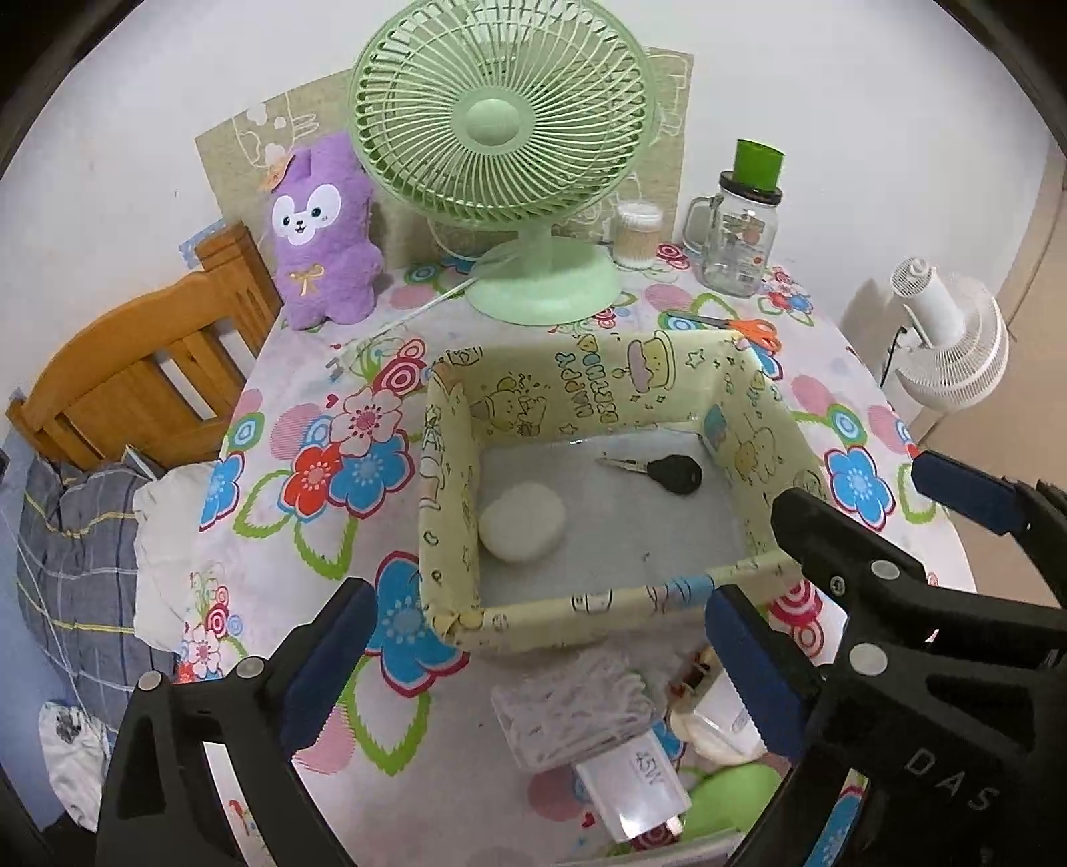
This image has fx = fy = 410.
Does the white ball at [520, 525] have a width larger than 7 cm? nope
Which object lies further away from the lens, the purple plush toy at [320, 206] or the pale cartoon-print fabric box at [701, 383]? the purple plush toy
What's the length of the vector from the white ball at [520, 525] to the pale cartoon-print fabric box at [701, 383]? 15.5 cm
